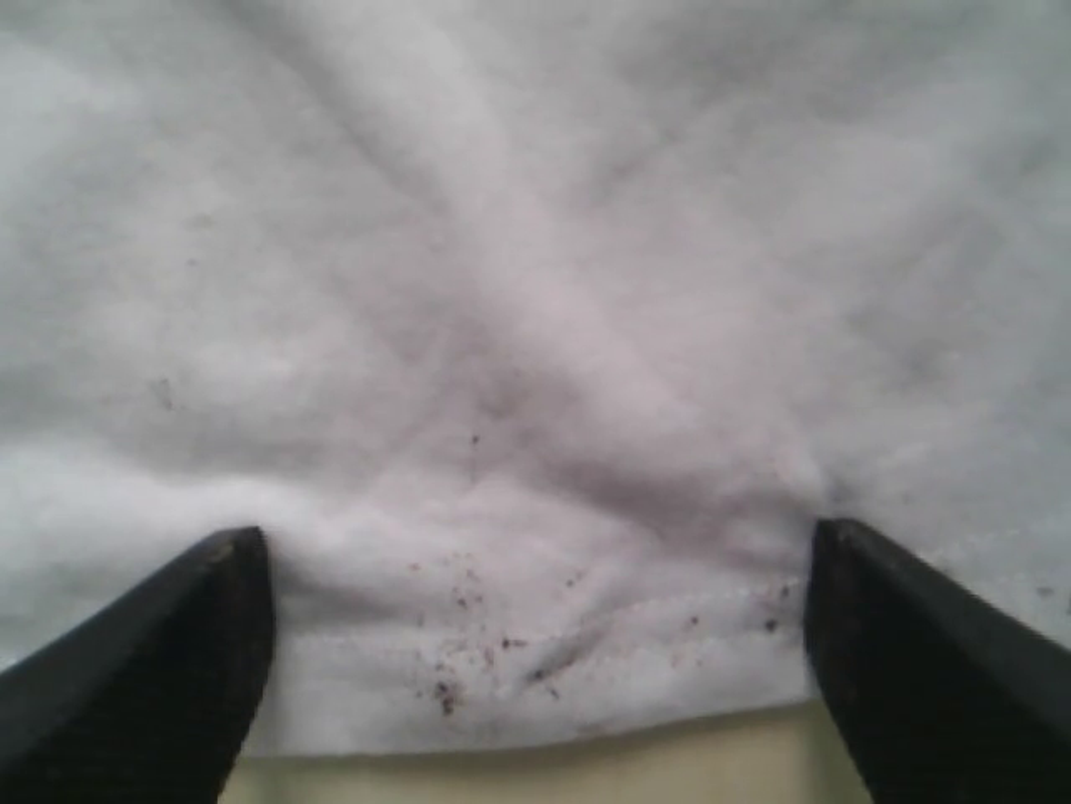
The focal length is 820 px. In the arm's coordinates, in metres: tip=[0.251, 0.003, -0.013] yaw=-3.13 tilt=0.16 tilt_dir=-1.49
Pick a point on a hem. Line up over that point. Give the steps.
Hem: pixel (504, 672)
Where the gripper would land: (544, 584)
Offset right in the picture ≈ -0.005 m
Offset up in the picture ≈ -0.013 m
Picture right, in the arm's axes = (cos(yaw), sin(yaw)) = (cos(-3.13), sin(-3.13)) = (-1.000, -0.012)
Picture up, in the arm's axes = (-sin(yaw), cos(yaw)) = (0.012, -1.000)
Move = offset right × picture right + offset up × picture up = -0.005 × (-1.000, -0.012) + (-0.013) × (0.012, -1.000) = (0.005, 0.013) m
New position = tip + move = (0.251, 0.003) + (0.005, 0.013) = (0.256, 0.016) m
Length of the move = √(0.005² + 0.013²) = 0.014 m
Lined up to begin with (within 0.02 m)? 0.014 < 0.02, so yes
